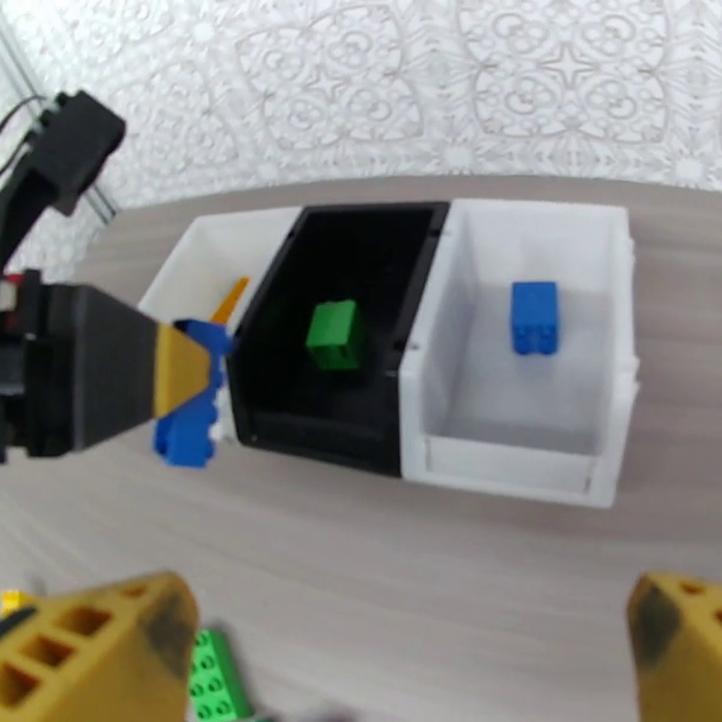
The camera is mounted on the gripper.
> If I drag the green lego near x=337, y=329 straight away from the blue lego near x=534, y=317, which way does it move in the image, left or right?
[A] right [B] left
B
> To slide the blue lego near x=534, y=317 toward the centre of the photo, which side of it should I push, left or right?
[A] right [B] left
A
